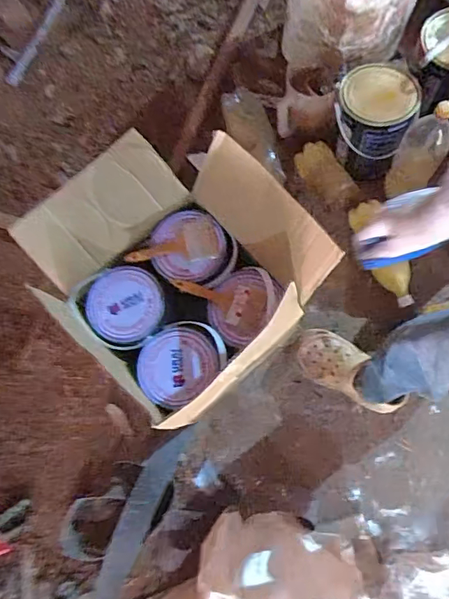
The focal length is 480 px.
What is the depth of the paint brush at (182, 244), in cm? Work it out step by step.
Edges: (124, 256), (220, 251)
Real size parallel to the image plane ≈ 20.0 cm
Apparent size = √((220 − 124)² + (256 − 251)²) = 96 px
Depth = focal length × real size ÷ apparent size = 480 × 20.0 ÷ 96 = 100.0 cm
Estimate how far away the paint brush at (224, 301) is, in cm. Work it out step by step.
Edges: (172, 284), (264, 292)
Real size parallel to the image plane ≈ 18.8 cm
Apparent size = √((264 − 172)² + (292 − 284)²) = 92 px
Depth = focal length × real size ÷ apparent size = 480 × 18.8 ÷ 92 = 98.1 cm
